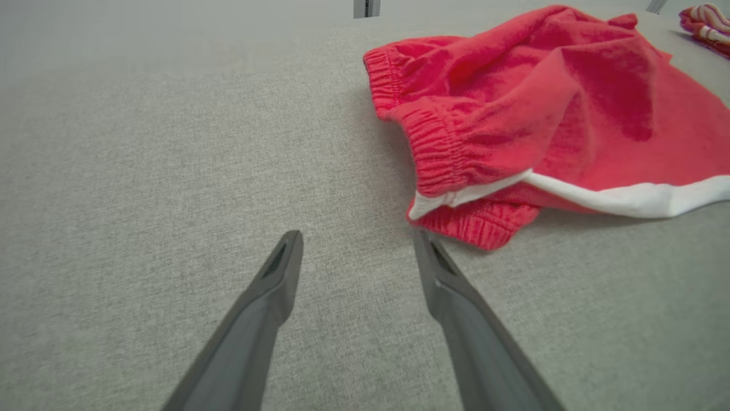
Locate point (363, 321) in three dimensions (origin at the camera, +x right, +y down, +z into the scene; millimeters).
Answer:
(1, 56, 126)

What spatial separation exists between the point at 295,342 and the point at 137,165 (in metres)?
0.152

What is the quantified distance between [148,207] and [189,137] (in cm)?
5.8

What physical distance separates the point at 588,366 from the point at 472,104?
12.7 centimetres

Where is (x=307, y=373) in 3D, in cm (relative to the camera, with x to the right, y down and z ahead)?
(-2.1, 7.2, 11.4)

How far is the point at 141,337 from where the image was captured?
4.70 inches

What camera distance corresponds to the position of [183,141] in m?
0.191

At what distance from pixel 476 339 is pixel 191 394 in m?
0.058

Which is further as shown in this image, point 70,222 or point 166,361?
point 70,222

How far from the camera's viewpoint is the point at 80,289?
0.130 m

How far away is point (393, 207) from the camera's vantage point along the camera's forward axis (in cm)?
16.0

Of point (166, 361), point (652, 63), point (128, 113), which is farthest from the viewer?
point (128, 113)

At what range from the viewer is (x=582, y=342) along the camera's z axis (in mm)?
123

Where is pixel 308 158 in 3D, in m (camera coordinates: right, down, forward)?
(-0.033, -0.024, 0.180)

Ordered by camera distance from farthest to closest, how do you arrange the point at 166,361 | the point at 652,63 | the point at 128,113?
the point at 128,113 → the point at 652,63 → the point at 166,361

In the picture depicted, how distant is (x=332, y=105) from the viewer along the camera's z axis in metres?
0.215

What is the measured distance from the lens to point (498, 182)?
0.124 metres

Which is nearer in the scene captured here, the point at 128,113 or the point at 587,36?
the point at 587,36

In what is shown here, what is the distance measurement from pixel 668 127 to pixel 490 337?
0.719 ft

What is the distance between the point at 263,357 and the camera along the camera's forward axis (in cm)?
6.7

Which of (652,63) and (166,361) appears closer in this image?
(166,361)

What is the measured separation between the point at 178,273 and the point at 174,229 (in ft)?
0.085

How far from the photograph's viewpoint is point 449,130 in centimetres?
11.5
